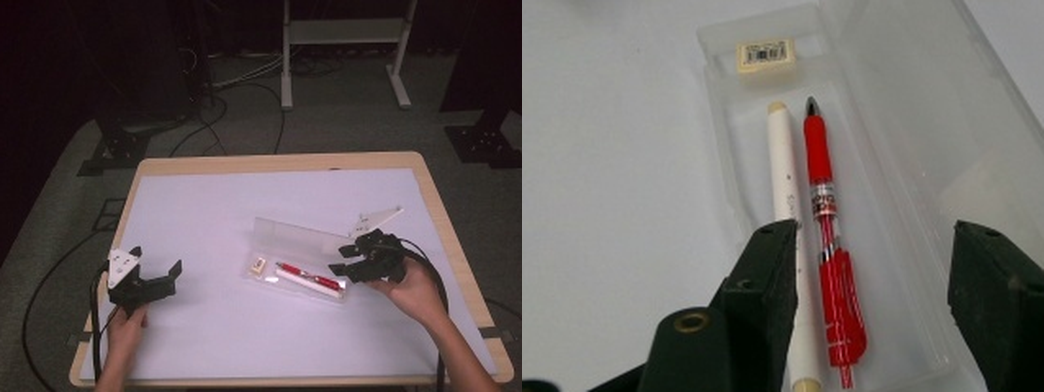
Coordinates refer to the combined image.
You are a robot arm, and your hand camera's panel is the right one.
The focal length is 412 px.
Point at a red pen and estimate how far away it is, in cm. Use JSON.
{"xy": [825, 222], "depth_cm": 19.2}
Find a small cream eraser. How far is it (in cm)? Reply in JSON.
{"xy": [764, 51], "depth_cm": 23.0}
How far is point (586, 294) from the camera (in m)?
0.190
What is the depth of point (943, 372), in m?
0.170
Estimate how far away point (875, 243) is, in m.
0.196
